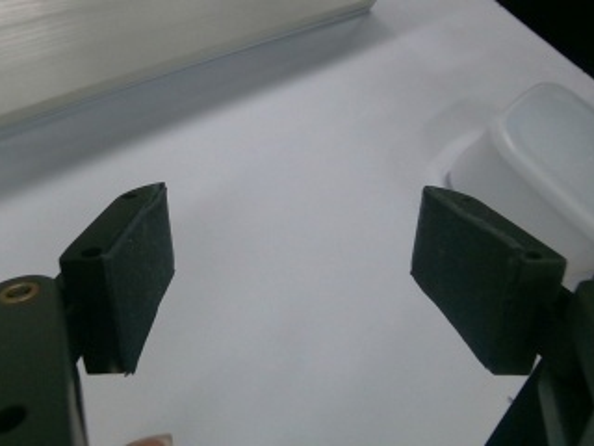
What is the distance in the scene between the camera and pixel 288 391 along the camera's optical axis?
206 mm

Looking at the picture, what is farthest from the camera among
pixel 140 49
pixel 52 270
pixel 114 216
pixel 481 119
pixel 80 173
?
pixel 481 119

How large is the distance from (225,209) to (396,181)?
13.4 cm

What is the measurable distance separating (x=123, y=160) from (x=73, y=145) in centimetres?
3.0

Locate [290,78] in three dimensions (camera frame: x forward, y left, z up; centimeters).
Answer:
(32.6, 0.6, 11.7)

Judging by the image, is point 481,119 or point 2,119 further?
point 481,119

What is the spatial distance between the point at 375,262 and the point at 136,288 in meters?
0.20

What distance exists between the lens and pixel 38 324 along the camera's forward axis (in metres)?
0.06

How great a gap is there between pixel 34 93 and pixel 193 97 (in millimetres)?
101

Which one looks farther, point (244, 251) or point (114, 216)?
point (244, 251)

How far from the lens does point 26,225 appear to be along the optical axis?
0.658 feet

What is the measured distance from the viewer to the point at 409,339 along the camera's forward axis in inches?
9.63

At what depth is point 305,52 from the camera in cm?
34.8

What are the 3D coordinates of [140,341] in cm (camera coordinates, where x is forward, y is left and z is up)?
(8.6, 3.5, -2.6)

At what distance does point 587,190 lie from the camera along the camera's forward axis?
26.3cm

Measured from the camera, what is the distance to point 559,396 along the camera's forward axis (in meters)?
0.07

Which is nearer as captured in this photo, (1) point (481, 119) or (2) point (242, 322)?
(2) point (242, 322)

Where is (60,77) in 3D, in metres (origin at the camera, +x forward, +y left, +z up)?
(0.236, 0.146, 0.090)

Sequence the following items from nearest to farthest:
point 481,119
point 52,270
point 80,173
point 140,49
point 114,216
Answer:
point 114,216
point 52,270
point 80,173
point 140,49
point 481,119

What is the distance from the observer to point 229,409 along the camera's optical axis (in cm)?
19.2

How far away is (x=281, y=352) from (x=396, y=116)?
224 mm

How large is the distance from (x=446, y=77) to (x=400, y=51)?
0.05m

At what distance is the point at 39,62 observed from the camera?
236 mm
